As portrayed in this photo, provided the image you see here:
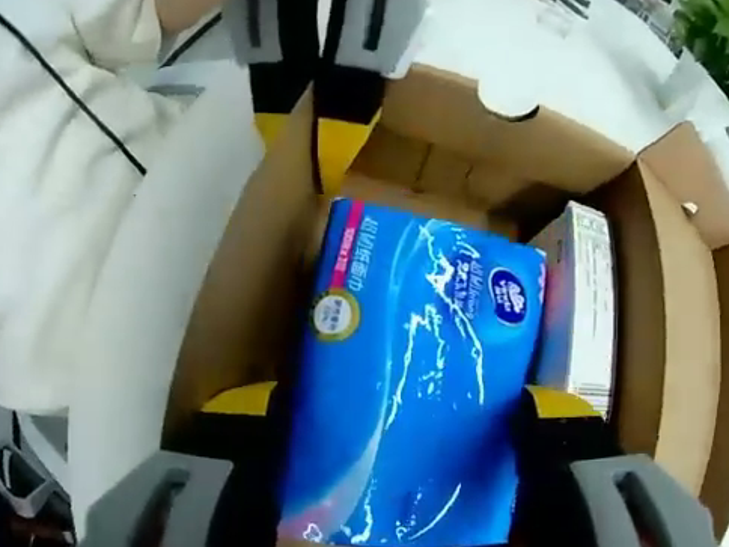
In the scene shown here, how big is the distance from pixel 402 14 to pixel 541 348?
5.51 inches

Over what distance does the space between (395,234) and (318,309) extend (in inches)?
1.58

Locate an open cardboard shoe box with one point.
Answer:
(666, 288)

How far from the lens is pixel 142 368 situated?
0.476ft

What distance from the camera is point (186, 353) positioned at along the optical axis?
73mm

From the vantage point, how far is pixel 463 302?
11.2 cm

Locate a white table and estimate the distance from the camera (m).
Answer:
(502, 47), 0.274 m

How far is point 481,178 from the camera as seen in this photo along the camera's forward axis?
0.162 m

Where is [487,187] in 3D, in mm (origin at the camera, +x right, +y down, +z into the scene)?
(70, -49, 168)

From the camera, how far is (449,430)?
9.7 centimetres

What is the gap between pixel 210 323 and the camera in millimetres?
82

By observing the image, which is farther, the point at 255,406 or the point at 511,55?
the point at 511,55

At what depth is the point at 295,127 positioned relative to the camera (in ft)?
0.334

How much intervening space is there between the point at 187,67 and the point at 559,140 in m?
0.454

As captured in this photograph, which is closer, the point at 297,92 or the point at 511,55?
the point at 297,92

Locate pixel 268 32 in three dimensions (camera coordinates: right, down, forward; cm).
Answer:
(-3.7, -8.4, 8.5)

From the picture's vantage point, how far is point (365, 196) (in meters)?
0.185

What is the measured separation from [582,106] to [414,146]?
271 millimetres

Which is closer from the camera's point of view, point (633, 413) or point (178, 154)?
point (633, 413)
